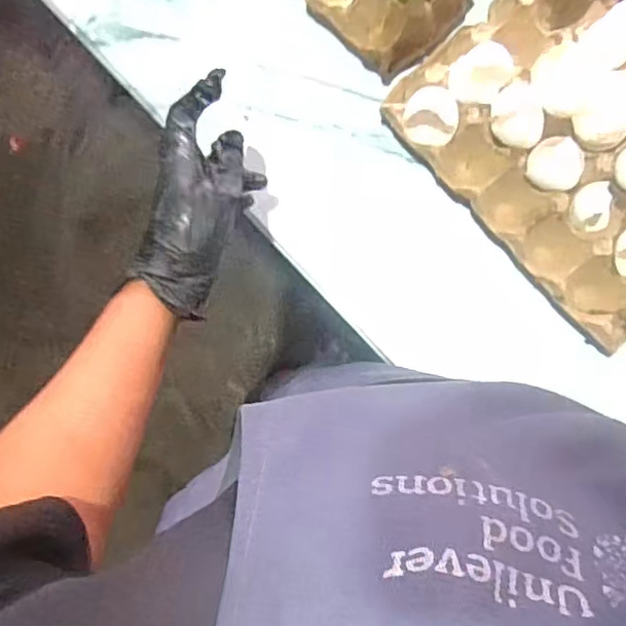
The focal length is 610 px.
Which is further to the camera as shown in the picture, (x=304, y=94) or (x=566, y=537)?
(x=304, y=94)

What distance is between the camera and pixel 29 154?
4.456ft

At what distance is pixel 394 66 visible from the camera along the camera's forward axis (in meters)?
0.531

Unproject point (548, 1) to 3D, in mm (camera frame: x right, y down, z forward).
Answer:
(204, -271, 524)

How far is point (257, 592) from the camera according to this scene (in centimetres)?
14.6

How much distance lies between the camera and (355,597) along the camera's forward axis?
145 mm

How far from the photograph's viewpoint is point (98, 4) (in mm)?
574

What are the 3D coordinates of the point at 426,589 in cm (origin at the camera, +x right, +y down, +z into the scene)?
(2.7, 6.6, 14.6)

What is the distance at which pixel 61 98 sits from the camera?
1345mm

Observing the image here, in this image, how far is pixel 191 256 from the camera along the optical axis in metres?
0.401

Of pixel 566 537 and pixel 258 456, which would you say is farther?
pixel 258 456

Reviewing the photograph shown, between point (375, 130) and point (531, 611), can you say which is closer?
point (531, 611)

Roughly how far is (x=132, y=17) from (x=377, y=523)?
55.5 centimetres

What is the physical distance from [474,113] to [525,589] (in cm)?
41.6

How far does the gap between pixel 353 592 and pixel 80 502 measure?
23.9 cm

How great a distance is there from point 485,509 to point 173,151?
339 mm

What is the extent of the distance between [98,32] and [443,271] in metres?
0.396

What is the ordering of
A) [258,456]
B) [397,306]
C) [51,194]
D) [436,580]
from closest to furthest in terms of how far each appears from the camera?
[436,580], [258,456], [397,306], [51,194]

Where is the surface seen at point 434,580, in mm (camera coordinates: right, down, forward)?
(29, 64, 148)

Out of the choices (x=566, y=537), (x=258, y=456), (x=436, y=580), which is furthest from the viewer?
(x=258, y=456)

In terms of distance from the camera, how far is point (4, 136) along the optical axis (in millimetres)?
1362

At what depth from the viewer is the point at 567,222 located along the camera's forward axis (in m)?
0.488

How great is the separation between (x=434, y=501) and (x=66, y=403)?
0.831ft
